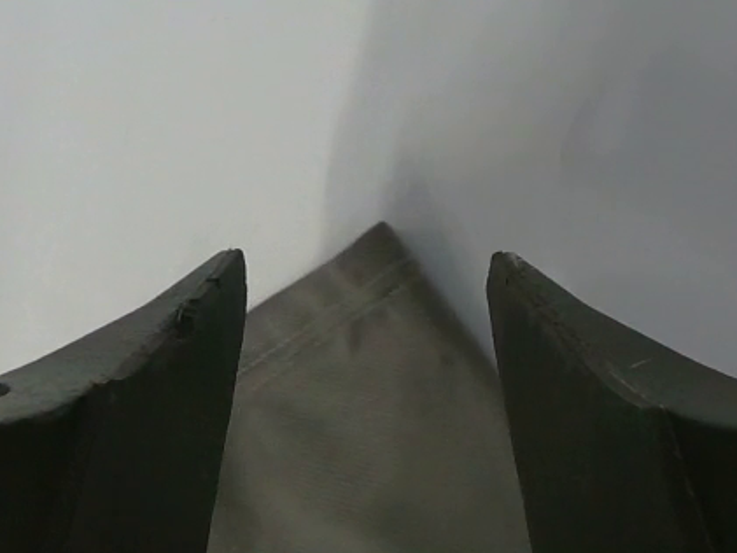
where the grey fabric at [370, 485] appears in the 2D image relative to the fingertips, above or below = below
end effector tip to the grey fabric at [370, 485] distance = 0.082 m
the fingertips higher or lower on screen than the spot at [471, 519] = higher
